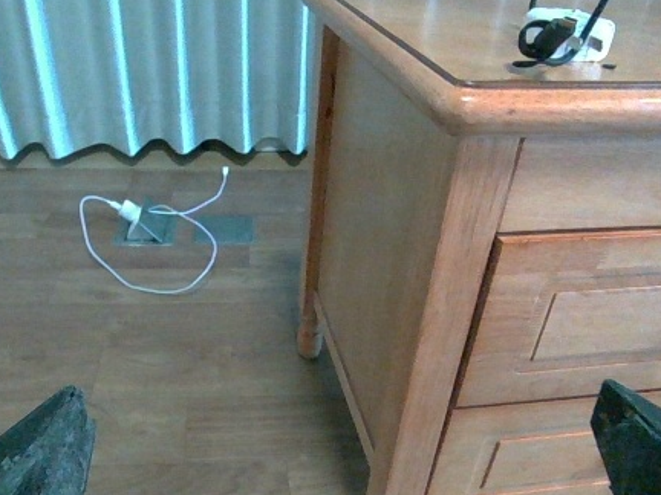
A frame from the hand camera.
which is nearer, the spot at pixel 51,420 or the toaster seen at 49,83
I can't see the toaster here.
